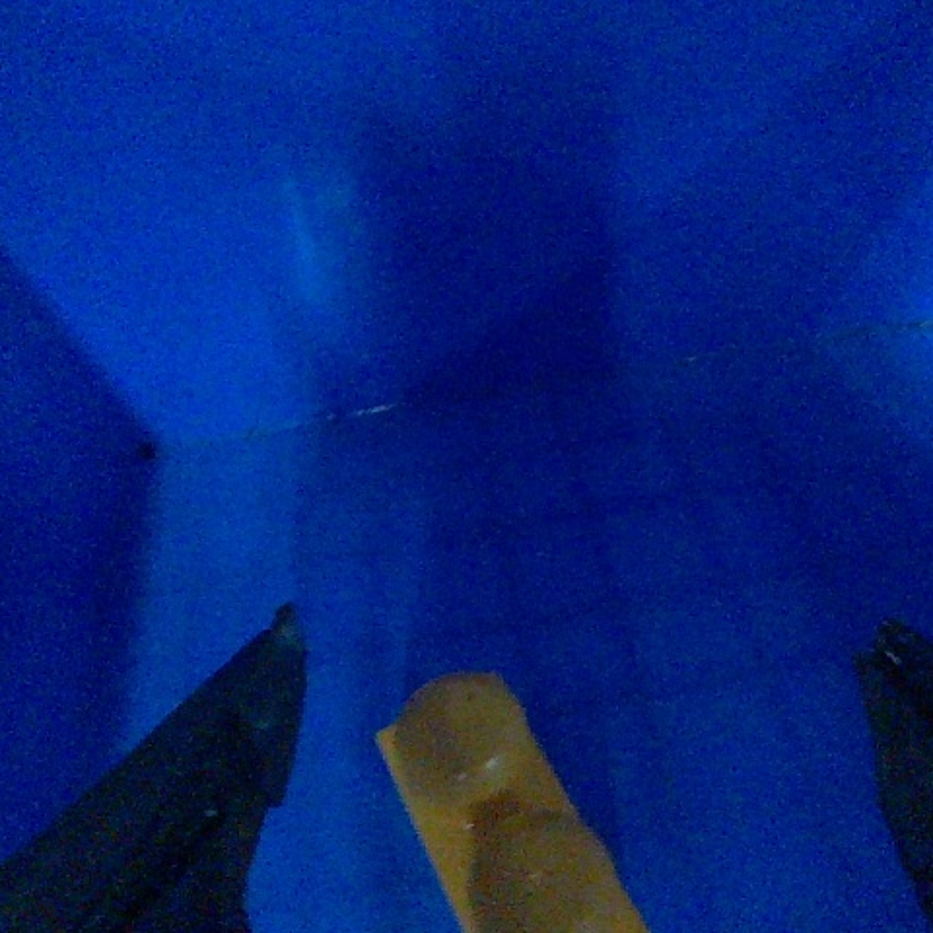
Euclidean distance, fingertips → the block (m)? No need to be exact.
approximately 0.07 m
